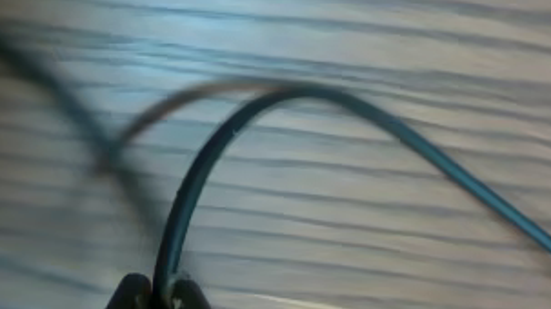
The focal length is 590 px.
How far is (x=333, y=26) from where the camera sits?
0.440ft

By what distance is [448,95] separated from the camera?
150mm

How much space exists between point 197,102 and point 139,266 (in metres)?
0.038

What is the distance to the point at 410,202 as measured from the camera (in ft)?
0.499

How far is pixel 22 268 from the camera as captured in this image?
0.390 feet

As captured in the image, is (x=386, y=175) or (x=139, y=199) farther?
(x=386, y=175)

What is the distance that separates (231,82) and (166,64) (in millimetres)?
15

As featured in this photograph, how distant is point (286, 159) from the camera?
0.137 meters

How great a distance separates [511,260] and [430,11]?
7.0 cm

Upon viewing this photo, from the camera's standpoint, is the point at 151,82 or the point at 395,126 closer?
the point at 151,82

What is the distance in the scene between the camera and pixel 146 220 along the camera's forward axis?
0.127 meters

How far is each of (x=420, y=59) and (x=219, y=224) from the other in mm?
61

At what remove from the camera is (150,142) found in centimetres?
12.4

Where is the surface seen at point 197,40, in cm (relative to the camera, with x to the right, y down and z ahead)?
(-1.7, -2.4, 12.3)

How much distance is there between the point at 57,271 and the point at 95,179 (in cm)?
2.1

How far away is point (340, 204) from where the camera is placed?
0.145 meters

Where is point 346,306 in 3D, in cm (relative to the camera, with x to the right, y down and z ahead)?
(1.6, 3.6, 15.2)

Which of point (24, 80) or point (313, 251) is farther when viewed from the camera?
point (313, 251)

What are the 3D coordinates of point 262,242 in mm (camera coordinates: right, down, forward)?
(-4, 20, 139)

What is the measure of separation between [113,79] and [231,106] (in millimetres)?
27

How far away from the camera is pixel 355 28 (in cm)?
13.7
